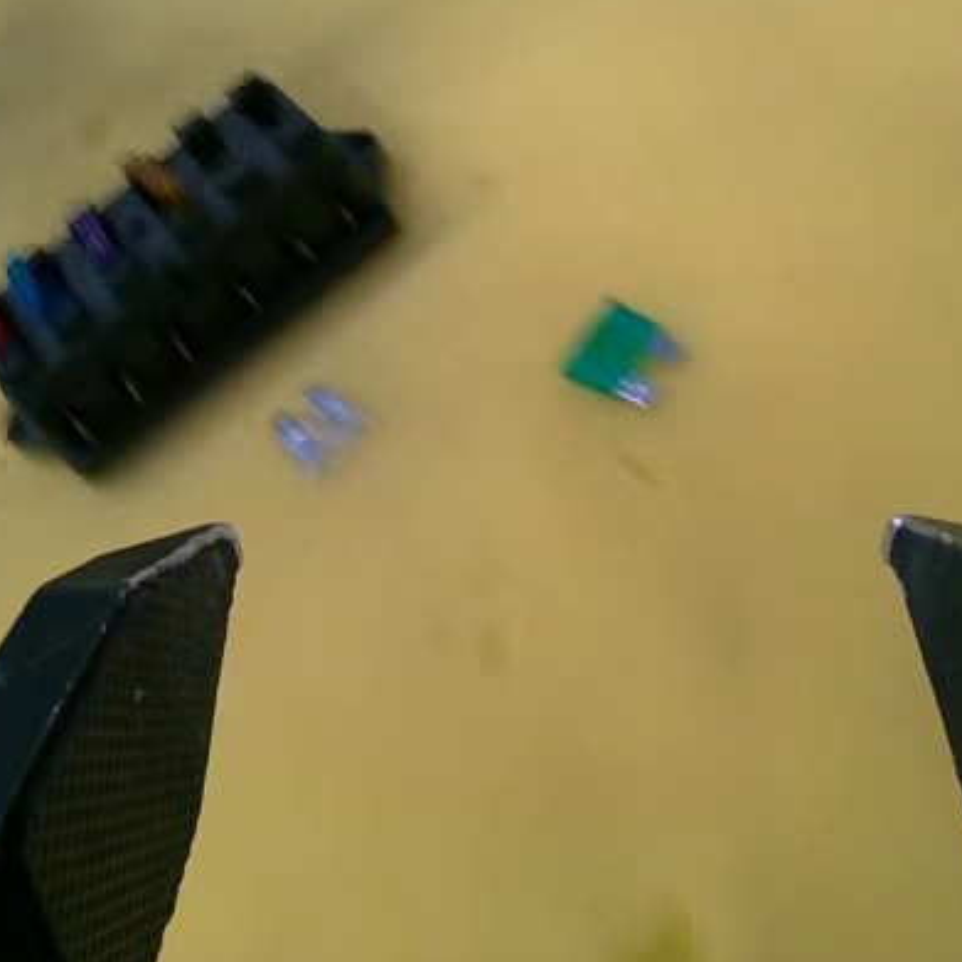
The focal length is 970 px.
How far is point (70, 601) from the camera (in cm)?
7.3
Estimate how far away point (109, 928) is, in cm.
6.7
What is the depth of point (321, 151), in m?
0.21
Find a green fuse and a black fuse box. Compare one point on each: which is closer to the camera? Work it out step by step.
Green fuse: at (623, 343), depth ~ 18.0 cm
Black fuse box: at (225, 232), depth ~ 20.4 cm
Compare the depths: 18.0 < 20.4
Closer to the camera: green fuse
